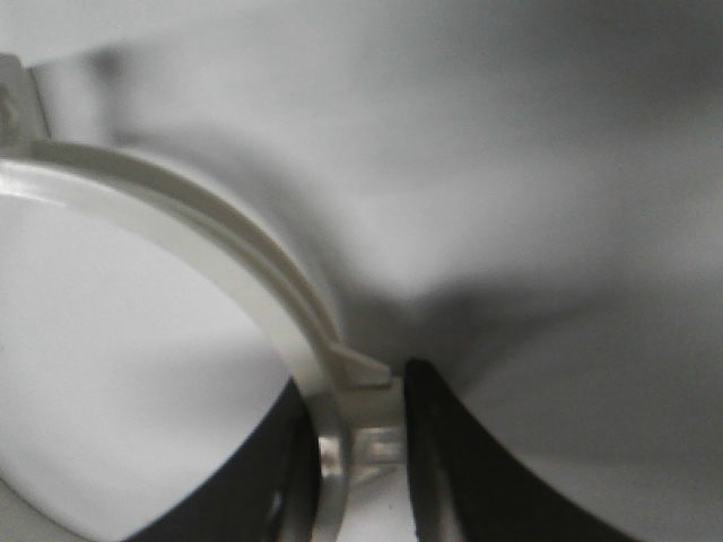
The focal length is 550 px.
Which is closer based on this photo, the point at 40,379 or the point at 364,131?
the point at 364,131

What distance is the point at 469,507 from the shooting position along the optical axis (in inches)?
2.61

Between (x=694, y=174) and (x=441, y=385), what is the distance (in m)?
0.06

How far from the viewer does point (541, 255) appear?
0.11 metres

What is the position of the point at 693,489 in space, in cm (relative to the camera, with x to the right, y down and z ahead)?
(7.0, 4.8, 11.6)

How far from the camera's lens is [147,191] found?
9.2 centimetres

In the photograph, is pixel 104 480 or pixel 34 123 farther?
pixel 104 480

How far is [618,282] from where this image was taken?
108 mm

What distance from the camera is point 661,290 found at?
107 millimetres

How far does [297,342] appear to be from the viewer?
0.10 meters

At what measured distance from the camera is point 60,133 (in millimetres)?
124

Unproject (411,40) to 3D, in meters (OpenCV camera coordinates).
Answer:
(0.010, -0.040, 0.104)

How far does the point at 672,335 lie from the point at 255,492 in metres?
0.08

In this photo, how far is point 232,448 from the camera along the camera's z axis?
135mm

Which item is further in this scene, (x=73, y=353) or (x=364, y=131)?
(x=73, y=353)

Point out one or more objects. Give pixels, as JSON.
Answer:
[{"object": "band", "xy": [216, 254]}]

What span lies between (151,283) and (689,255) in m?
0.11

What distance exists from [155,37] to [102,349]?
74 millimetres
